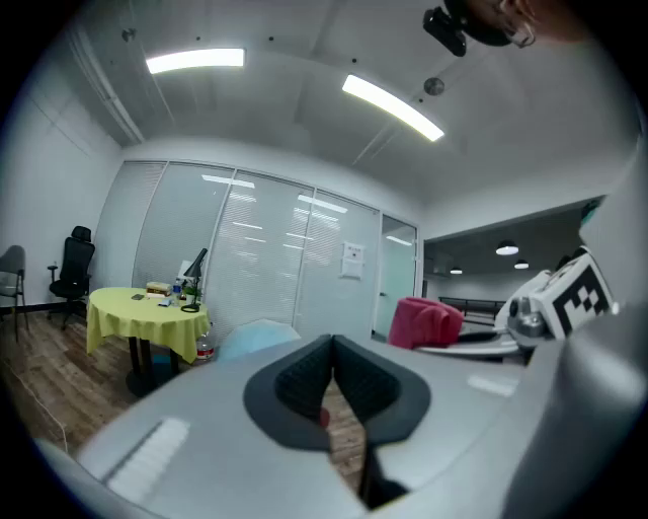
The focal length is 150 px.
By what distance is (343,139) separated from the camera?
232.5 centimetres

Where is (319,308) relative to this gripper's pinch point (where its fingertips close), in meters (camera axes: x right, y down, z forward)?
(-0.095, 0.611, 1.886)

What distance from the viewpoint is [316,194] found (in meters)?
2.12

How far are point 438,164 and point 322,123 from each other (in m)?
2.41

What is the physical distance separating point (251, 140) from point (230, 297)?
89.73 inches

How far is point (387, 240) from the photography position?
259.1 cm

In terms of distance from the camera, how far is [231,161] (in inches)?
68.28

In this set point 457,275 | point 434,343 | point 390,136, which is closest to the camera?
point 434,343

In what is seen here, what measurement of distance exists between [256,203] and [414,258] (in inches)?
115.40

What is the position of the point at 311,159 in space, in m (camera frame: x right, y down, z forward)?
(-0.226, -1.553, 2.125)

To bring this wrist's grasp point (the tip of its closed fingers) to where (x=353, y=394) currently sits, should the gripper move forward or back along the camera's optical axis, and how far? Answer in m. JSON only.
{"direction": "back", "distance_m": 0.034}

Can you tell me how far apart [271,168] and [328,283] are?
1814 millimetres

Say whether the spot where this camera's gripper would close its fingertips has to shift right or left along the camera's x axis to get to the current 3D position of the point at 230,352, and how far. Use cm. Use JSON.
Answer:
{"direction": "left", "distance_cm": 87.4}

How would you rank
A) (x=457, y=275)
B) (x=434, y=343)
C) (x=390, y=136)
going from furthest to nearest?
(x=457, y=275)
(x=390, y=136)
(x=434, y=343)

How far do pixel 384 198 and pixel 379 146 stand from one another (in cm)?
92.6

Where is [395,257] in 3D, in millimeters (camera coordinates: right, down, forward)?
(1264, -25, 2636)

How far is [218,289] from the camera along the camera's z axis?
5.259ft

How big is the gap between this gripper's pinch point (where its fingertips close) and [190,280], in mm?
1612

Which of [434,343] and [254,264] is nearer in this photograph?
[434,343]

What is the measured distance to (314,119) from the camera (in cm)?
201.1

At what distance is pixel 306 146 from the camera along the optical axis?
2.11 m

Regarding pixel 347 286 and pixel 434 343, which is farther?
pixel 347 286

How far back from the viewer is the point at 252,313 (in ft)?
5.62

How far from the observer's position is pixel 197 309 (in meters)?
1.05

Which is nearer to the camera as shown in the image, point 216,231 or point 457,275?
point 216,231

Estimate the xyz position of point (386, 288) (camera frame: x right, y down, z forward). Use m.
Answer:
(1.044, 0.503, 2.514)

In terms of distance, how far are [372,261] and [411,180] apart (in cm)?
211.5
